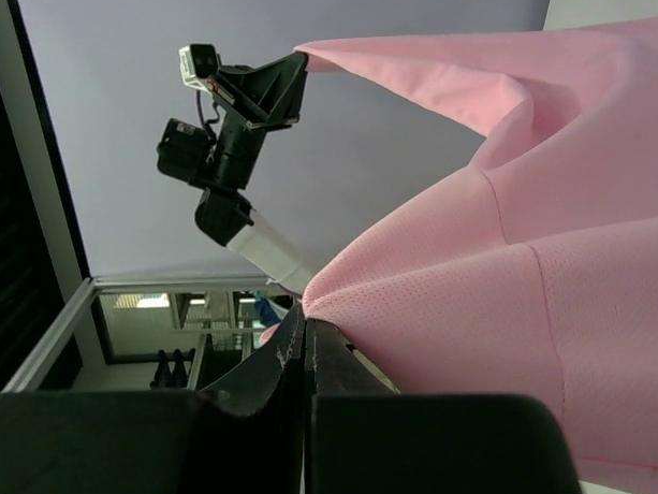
Prompt: Estimate how far the point at (30, 309) lies from the point at (264, 150) in the physical scene. Give it in inches. Leave out the unit.
Response: 117.6

Prompt: Which one is more in the foreground, the point at (45, 67) or the point at (215, 137)?
Response: point at (215, 137)

Prompt: What depth does the camera see the point at (30, 309) at? Give it in inches. Leave out the unit.
Response: 117.8

Prompt: Check: the point at (209, 343) nearer than 200 inches to camera? Answer yes or no.
Response: Yes.

